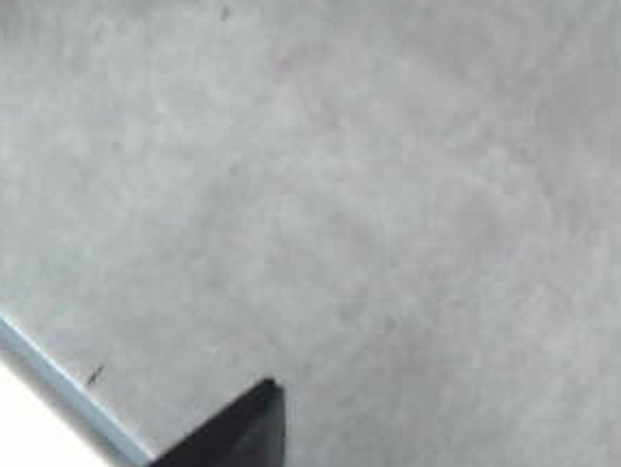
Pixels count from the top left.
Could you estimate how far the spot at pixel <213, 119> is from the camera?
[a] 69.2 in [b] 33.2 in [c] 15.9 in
c
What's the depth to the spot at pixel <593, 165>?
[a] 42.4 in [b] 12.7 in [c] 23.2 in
b
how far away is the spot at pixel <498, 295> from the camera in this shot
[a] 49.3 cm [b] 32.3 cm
b
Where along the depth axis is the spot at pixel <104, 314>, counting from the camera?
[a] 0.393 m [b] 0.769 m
a
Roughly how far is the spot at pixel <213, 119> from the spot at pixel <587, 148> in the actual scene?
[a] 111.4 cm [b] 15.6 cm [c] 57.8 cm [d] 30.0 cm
b
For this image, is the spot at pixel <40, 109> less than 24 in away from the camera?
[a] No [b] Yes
b
